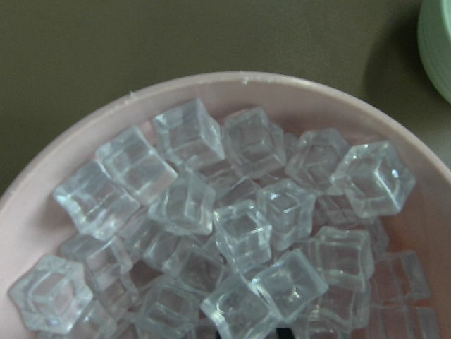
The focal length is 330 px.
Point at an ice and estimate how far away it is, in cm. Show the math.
Pixel: (134, 164)
Endpoints: (113, 139), (159, 193)
Span in pixels = sqrt((159 - 113)**2 + (193 - 139)**2) = 71 px
True span ~ 2.9 cm
Depth = focal length * true span / span in pixels = 330 * 2.9 / 71 = 13.5 cm
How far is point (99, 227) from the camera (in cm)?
13.3
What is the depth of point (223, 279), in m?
0.157
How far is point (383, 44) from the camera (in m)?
0.235
